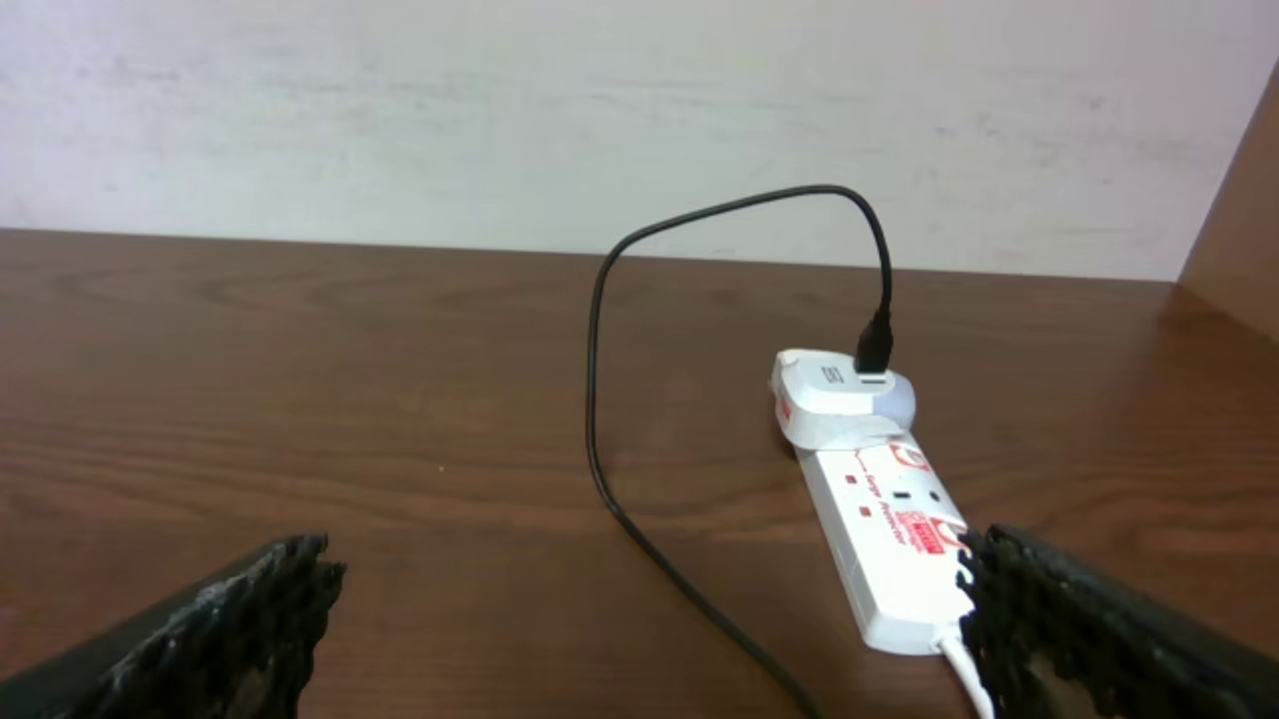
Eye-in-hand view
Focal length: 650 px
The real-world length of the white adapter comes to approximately 0.157 m.
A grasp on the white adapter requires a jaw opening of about 0.065 m.
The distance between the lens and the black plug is 0.350 m.
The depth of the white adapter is 0.336 m.
